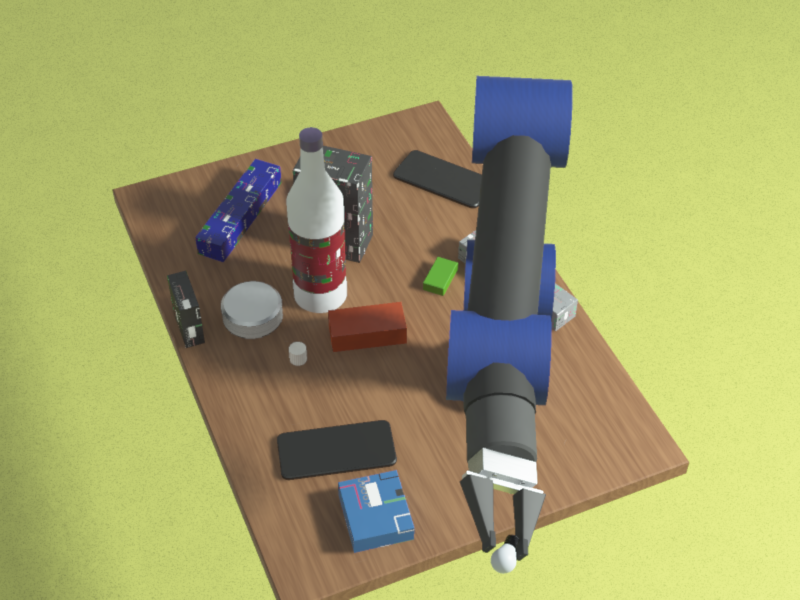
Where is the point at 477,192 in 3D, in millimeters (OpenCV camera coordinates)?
(120, -166, 2049)

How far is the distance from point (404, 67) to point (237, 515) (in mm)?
1525

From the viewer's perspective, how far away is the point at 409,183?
6.787ft

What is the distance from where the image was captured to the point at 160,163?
3.462m

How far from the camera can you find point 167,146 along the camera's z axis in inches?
138.07

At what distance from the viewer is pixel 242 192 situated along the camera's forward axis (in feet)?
6.584

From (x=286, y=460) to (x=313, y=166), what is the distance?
38.2 cm

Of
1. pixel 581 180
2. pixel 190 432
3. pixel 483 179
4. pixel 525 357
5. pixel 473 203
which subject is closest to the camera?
pixel 525 357

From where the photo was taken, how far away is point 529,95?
150.1cm

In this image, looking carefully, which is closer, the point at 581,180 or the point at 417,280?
the point at 417,280

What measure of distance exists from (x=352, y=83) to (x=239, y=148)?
1.312ft

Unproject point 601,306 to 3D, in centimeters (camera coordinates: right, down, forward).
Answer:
(47.6, 1.5, 313.0)

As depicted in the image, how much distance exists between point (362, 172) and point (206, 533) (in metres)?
1.131

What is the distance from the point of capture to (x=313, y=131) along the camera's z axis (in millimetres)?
1699

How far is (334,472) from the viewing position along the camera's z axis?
1.702 meters

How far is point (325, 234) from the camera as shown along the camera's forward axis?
1.779 m

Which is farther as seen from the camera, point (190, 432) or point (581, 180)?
point (581, 180)

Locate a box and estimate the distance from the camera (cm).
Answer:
[375,511], 163.5 cm
